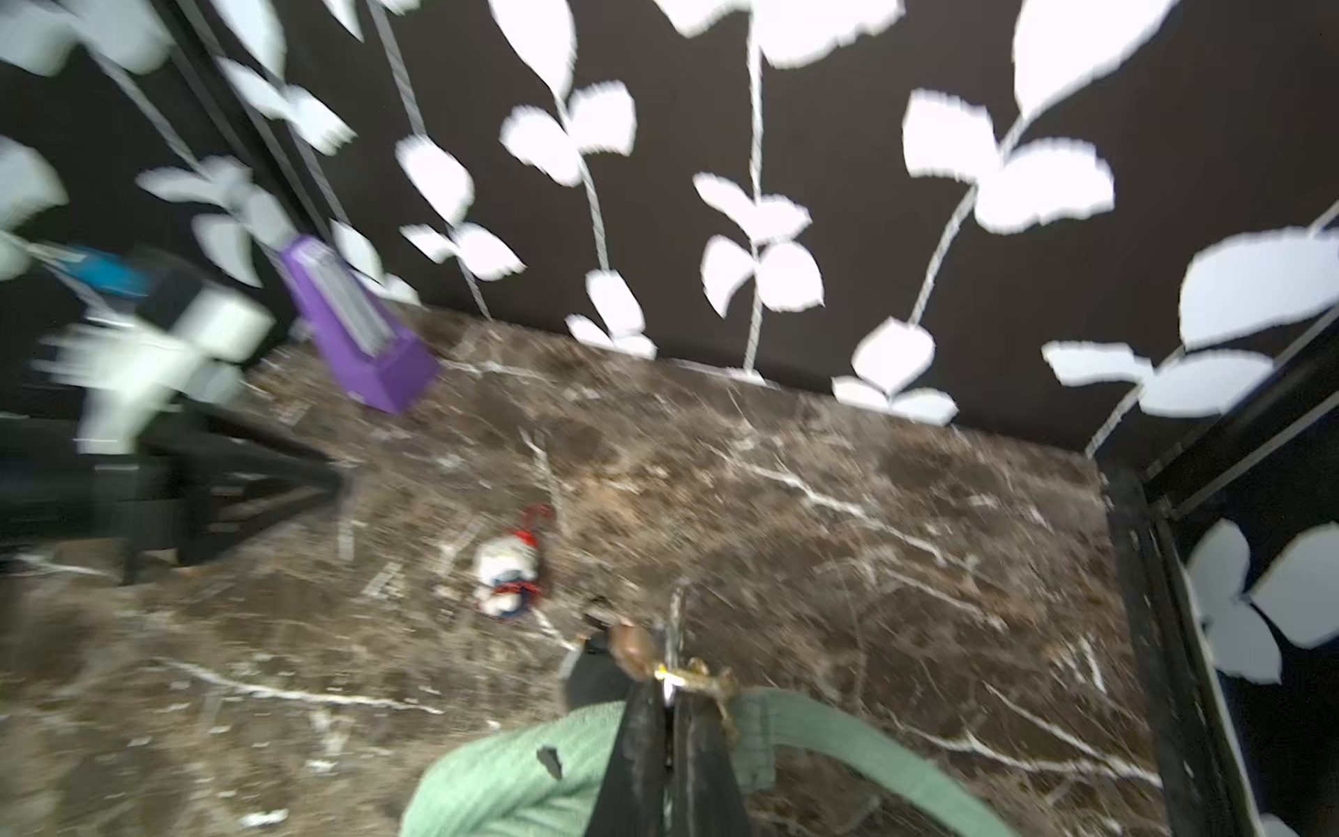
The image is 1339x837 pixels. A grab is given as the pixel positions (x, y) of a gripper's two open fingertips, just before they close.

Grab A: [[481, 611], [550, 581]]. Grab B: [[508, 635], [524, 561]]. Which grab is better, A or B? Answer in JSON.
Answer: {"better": "A", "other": "finger_hits_object"}

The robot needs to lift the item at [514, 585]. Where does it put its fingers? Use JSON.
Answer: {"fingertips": [[476, 591], [550, 571]]}

